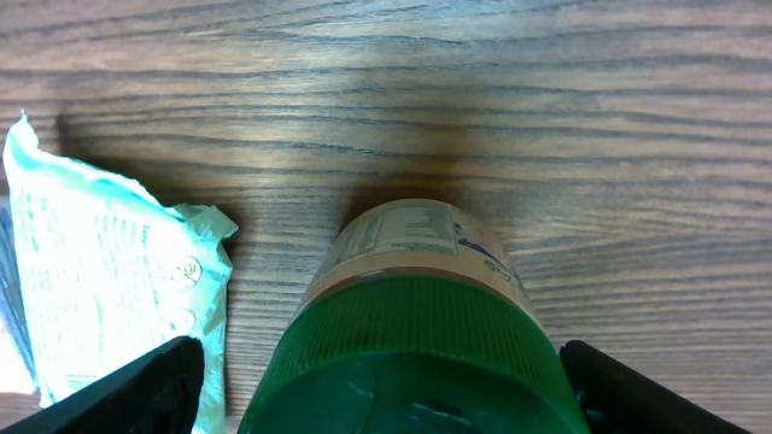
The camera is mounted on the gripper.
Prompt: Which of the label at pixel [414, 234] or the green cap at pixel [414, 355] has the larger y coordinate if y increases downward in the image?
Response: the green cap

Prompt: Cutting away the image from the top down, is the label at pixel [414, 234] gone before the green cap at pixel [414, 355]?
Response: yes

